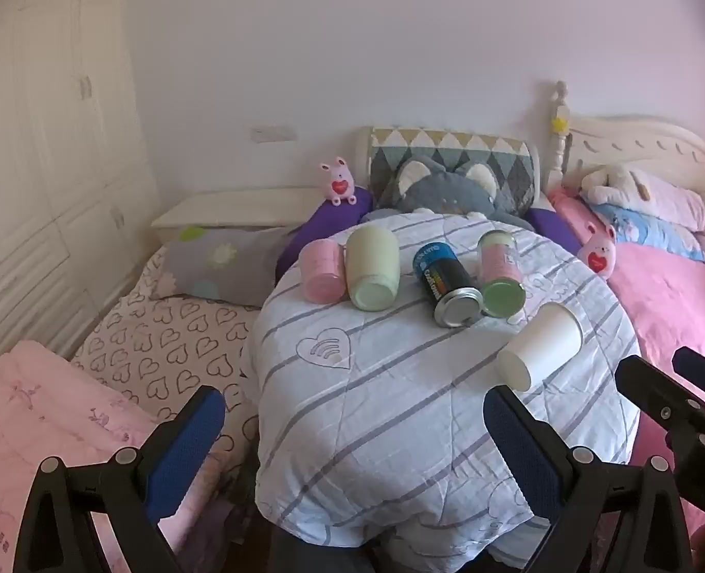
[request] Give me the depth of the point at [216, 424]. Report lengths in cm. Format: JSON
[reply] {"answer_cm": 9.7}
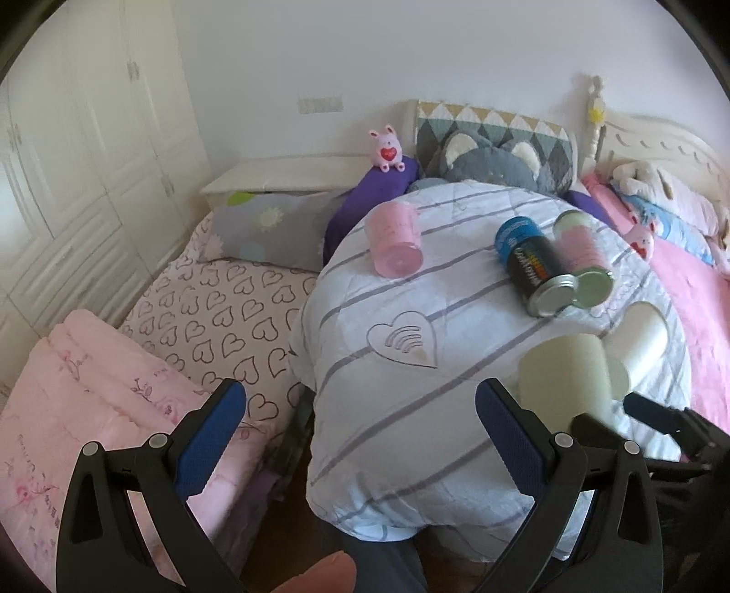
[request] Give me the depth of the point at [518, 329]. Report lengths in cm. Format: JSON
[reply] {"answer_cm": 25.5}
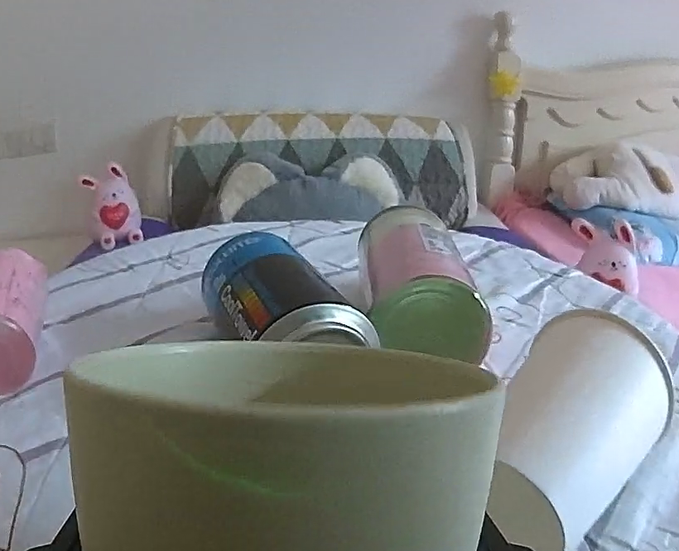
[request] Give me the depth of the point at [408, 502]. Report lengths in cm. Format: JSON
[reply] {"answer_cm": 6.6}
